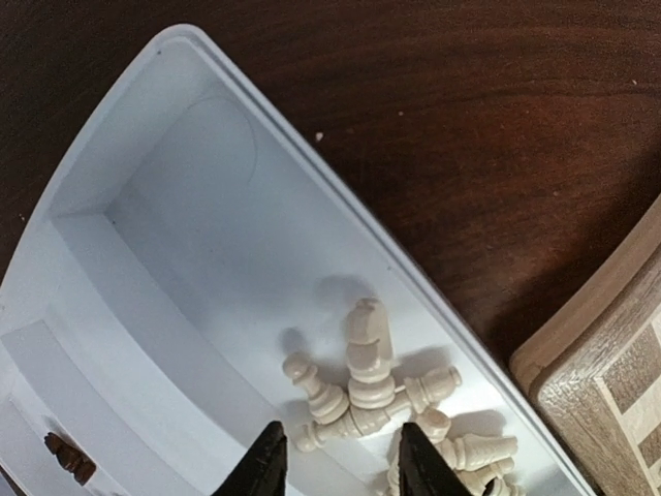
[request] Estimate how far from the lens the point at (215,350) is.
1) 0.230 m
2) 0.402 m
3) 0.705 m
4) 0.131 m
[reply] 4) 0.131 m
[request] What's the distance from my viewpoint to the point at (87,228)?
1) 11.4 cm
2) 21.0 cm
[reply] 1) 11.4 cm
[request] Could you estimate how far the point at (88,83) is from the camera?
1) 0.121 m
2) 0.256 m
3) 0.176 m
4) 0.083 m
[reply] 1) 0.121 m
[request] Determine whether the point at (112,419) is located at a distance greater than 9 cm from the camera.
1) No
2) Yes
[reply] 2) Yes
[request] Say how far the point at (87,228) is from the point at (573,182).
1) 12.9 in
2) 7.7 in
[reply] 2) 7.7 in
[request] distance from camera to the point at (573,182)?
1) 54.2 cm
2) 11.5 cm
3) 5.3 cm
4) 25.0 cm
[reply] 2) 11.5 cm
